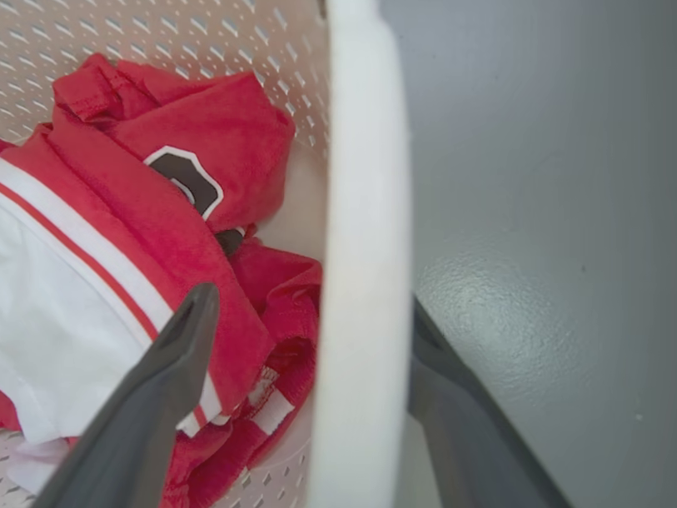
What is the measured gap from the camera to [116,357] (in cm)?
13.7

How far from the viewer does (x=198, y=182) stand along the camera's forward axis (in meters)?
0.17

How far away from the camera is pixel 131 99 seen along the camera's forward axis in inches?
6.69

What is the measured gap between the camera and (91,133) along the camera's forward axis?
0.527 feet

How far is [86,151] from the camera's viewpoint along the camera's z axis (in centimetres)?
15.6

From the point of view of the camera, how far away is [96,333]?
0.14m

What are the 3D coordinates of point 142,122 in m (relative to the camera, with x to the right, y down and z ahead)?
(-0.082, -0.056, 0.163)

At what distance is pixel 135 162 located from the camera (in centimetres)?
15.9

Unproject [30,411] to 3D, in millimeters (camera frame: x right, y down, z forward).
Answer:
(-129, 67, 152)

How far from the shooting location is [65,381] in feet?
0.47

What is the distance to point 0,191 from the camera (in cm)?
14.8

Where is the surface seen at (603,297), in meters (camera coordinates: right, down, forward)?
(0.120, 0.020, 0.200)
